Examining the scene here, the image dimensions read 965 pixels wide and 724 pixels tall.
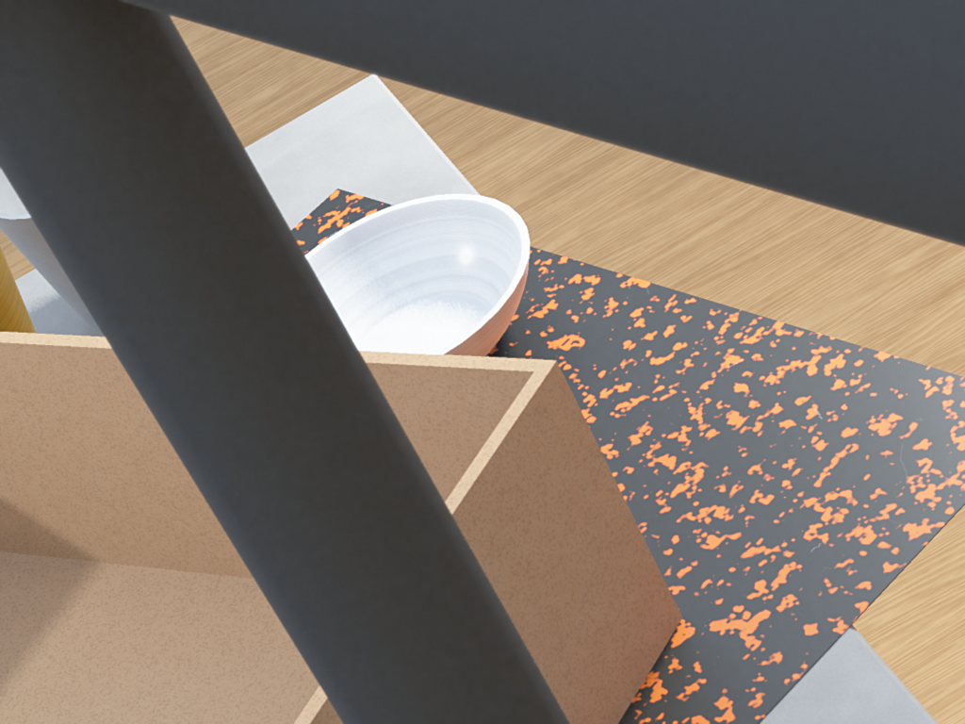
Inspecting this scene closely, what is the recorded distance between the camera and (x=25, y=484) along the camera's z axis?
1.31 m

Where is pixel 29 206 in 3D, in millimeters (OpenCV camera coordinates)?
(-85, -29, 634)

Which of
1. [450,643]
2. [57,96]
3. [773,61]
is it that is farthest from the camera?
[450,643]

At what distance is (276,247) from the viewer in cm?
64.6

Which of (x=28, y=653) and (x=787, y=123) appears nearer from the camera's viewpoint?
(x=787, y=123)

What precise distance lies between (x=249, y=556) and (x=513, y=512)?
16.26 inches

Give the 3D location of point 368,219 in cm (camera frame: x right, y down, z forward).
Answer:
(-4.7, -5.9, 138.6)

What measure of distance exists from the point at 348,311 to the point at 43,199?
2.475 ft

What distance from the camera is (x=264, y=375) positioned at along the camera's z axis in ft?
2.13

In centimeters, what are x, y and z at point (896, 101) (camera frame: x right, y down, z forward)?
(6.5, -4.1, 53.1)

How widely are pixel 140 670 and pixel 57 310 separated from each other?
27.6 centimetres

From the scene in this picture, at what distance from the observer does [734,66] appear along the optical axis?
53.9cm

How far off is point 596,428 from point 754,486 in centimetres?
8.6

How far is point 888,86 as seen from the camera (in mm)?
531

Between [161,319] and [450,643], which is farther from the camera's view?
[450,643]

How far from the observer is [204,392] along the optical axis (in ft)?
2.13

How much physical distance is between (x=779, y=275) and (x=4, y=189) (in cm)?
149.1

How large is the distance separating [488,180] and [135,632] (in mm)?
1919

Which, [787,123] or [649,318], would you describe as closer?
[787,123]

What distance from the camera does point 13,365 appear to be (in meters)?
1.26

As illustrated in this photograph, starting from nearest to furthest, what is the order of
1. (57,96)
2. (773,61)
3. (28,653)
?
(773,61)
(57,96)
(28,653)

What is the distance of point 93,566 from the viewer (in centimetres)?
132.8

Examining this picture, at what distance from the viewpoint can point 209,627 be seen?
1268mm
